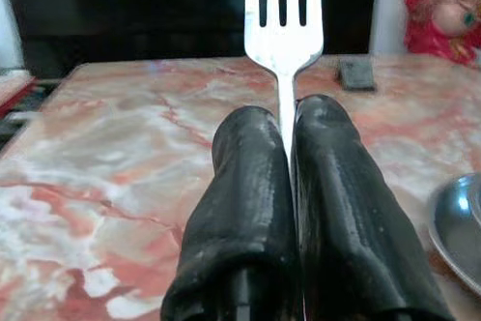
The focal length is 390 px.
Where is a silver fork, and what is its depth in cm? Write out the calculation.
Position in the image: (286, 48)
Edge pixels: (248, 55), (320, 55)
Apparent size = 320 - 248 = 72 px
Physical size ≈ 2.0 cm
Depth = focal length × physical size / apparent size = 390 × 2.0 / 72 = 10.8 cm
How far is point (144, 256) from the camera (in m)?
0.294
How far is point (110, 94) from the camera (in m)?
0.652
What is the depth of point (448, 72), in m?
0.846
